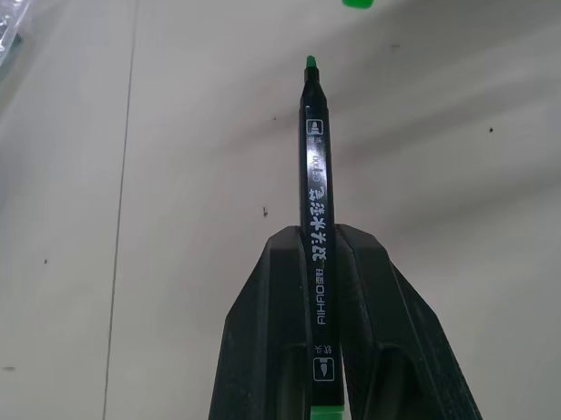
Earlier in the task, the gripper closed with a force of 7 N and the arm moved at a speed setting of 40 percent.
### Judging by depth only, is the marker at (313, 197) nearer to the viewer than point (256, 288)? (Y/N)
N

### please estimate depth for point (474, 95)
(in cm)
Somewhere near 17.5 centimeters.

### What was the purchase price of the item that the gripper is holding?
The photo cannot tell.

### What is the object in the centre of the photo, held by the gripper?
A marker pen.

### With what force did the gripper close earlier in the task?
The gripper closed with a force of 7 N.

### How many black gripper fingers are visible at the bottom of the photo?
Two gripper fingers.

